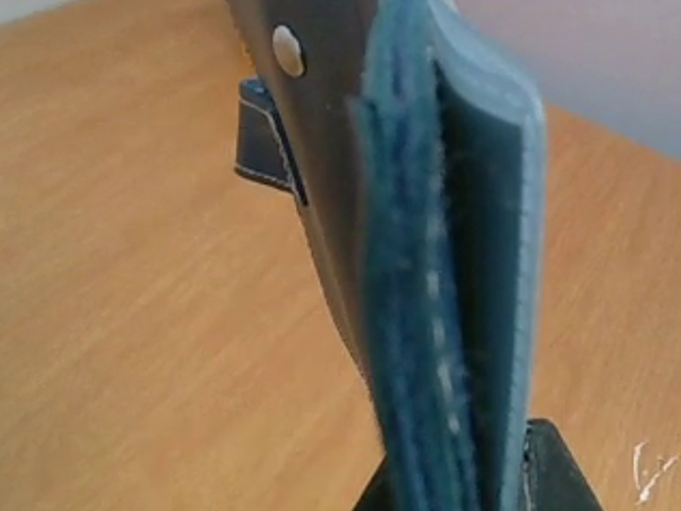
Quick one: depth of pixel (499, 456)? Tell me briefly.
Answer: The estimated depth of pixel (499, 456) from the camera is 72 mm.
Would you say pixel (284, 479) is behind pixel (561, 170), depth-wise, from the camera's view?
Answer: No
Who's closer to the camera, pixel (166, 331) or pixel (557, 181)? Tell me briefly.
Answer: Pixel (166, 331) and pixel (557, 181) differ in depth, and the closer of them is pixel (166, 331).
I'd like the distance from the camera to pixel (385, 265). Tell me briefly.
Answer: Pixel (385, 265) has a depth from the camera of 70 mm.
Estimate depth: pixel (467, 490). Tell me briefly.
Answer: Pixel (467, 490) sits 71 mm from the camera.
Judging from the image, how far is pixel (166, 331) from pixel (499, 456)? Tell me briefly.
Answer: The distance of pixel (166, 331) from pixel (499, 456) is about 466 mm.
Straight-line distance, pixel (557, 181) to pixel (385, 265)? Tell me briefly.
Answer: The segment joining pixel (557, 181) and pixel (385, 265) has a length of 663 mm.
